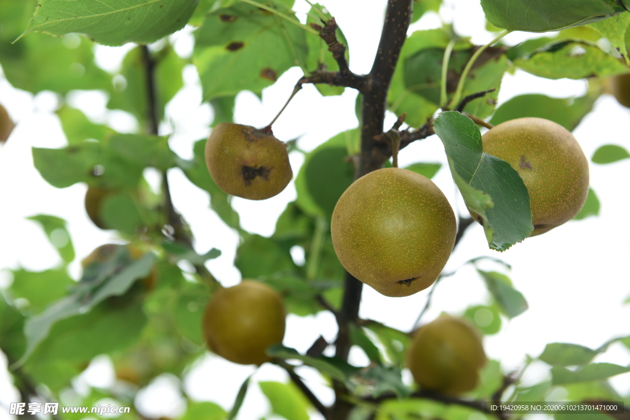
Operator: How wide should I open the fingers to get around the pear with brown blemish near (x=393, y=230)? Reply in plain English.
Robot: 7.6 centimeters wide.
Operator: How long do you think the green leaf near (x=485, y=182) is? Reply in plain English.
Robot: Looks like 8.7 centimeters.
Operator: Quick check: how far is the pear with brown blemish near (x=393, y=230) from the green leaf near (x=485, y=182)? Reply in plain English.
Robot: Estimated: 6.0 centimeters.
Operator: The pear stem near (x=283, y=107) or the green leaf near (x=485, y=182), farther from camera? Reply in plain English.
Robot: The pear stem is further.
